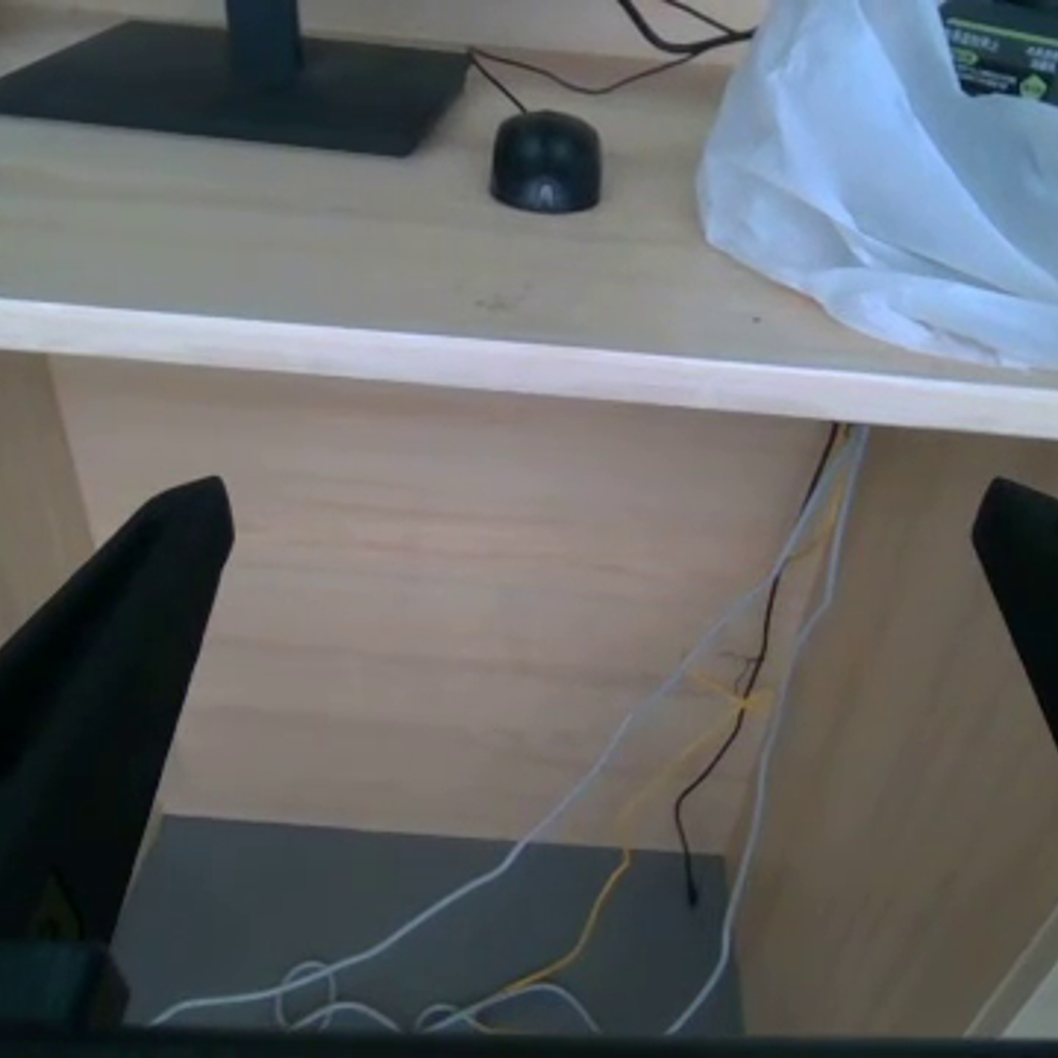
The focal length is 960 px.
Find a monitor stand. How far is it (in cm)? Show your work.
Location: (268, 86)
Edges: (67, 49), (459, 90)
Size in the image = √((459 - 67)² + (90 - 49)²) = 394 px
Actual size ≈ 21.9 cm
Depth = focal length × actual size / size in the image = 960 × 21.9 / 394 = 53.4 cm
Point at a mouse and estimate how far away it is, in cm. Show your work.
Location: (545, 180)
Edges: (495, 163), (601, 163)
Size in the image = 601 - 495 = 106 px
Actual size ≈ 4.5 cm
Depth = focal length × actual size / size in the image = 960 × 4.5 / 106 = 40.8 cm
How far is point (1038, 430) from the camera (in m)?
0.319
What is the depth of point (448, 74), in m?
0.546
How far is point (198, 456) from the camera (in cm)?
85.8
